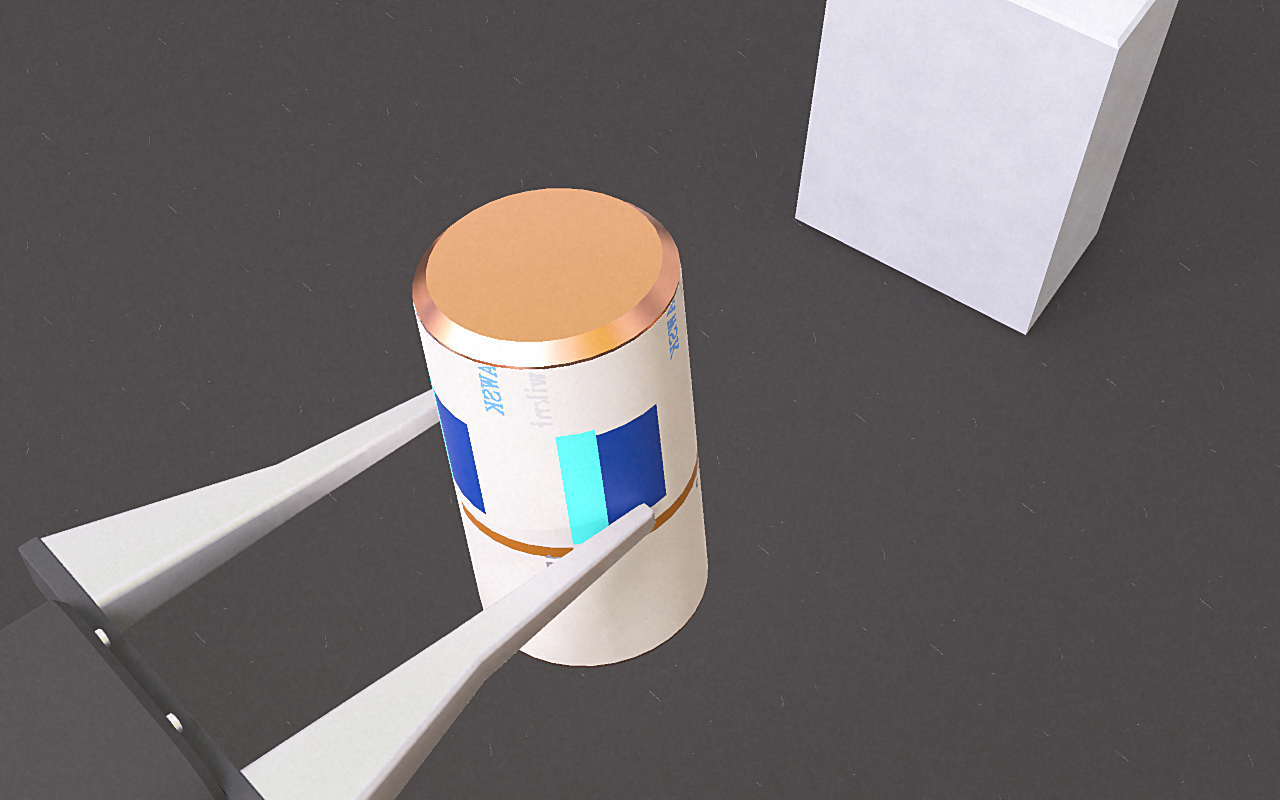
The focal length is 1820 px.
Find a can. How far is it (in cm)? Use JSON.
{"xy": [568, 409], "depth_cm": 43.2}
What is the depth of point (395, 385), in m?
1.557
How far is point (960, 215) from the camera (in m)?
1.547
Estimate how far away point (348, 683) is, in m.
1.391
